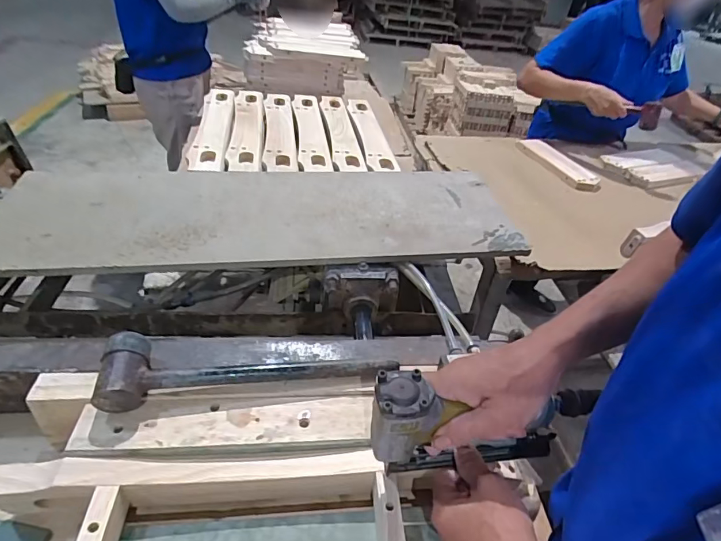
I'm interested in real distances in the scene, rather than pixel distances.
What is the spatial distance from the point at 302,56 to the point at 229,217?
0.875 m

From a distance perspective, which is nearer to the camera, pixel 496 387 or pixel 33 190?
pixel 496 387

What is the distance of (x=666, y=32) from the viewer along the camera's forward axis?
133.2cm

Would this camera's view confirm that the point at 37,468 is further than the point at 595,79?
No

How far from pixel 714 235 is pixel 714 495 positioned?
0.490 ft

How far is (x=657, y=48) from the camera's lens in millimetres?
1322

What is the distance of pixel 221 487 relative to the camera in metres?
0.477

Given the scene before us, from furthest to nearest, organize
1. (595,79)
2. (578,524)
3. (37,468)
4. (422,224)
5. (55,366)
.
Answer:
(595,79), (422,224), (55,366), (37,468), (578,524)

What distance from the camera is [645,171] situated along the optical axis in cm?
133.7

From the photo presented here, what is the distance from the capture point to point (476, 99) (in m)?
2.278

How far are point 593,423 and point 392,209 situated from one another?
1.686 feet

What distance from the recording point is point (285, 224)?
75.0 cm

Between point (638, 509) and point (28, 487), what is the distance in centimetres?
51.7

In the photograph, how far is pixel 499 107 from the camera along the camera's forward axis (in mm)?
2330

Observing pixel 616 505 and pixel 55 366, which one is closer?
pixel 616 505

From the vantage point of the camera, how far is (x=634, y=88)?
4.471 feet

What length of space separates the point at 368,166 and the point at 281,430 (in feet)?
2.075

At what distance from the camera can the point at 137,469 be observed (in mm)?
466

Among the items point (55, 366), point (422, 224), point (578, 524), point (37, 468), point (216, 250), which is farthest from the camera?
point (422, 224)

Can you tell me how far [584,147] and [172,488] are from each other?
4.796ft

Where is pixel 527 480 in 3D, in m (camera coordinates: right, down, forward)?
(0.206, 0.256, 0.551)

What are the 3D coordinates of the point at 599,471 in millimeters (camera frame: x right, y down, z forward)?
(174, 145, 324)

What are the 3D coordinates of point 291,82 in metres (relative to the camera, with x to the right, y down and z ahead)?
(-0.218, -0.603, 1.472)
